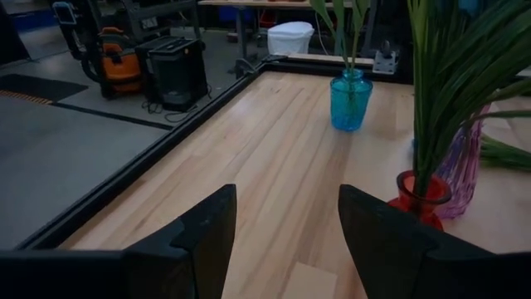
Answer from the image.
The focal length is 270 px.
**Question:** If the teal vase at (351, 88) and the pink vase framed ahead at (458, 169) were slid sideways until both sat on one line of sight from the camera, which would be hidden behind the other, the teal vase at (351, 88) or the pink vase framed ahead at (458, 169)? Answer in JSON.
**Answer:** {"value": "the teal vase"}

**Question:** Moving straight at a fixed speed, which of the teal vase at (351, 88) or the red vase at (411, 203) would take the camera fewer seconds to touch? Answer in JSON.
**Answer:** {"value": "the red vase"}

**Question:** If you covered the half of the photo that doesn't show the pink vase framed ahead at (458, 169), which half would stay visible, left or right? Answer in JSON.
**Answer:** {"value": "right"}

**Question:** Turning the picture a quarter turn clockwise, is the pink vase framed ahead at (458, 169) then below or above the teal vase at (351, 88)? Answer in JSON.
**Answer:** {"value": "below"}

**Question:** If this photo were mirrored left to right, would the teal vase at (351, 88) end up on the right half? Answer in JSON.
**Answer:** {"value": "no"}

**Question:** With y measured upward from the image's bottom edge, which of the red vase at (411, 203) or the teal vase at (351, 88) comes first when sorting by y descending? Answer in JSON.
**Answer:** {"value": "the teal vase"}

